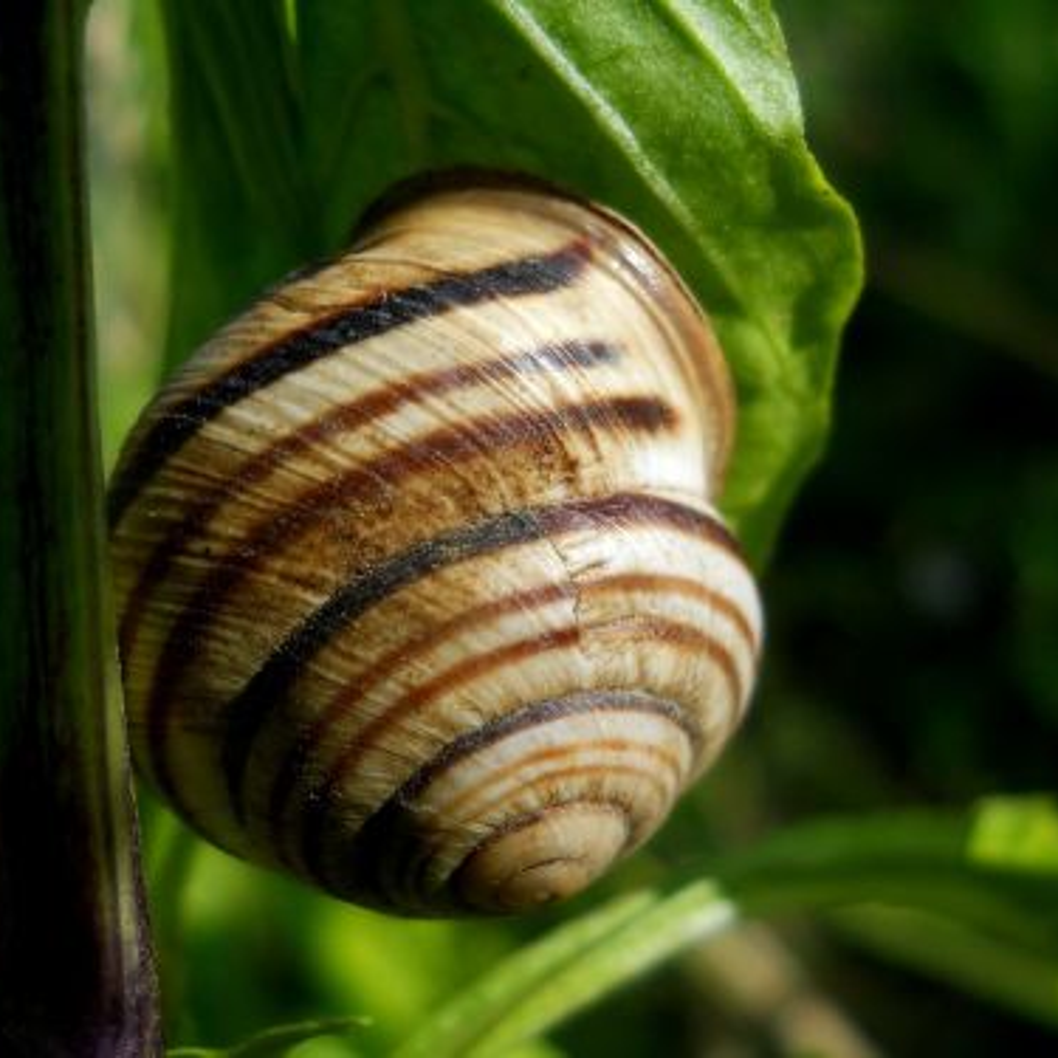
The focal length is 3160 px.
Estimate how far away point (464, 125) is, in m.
0.096
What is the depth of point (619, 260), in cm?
9.7
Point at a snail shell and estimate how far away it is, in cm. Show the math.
Pixel: (441, 560)
Edge pixels: (334, 892), (554, 193)
Size in pixels = sqrt((554 - 334)^2 + (892 - 193)^2) = 733 px
Real size ≈ 2.1 cm
Depth = focal length * real size / size in pixels = 3160 * 2.1 / 733 = 9.1 cm
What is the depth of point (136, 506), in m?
0.090
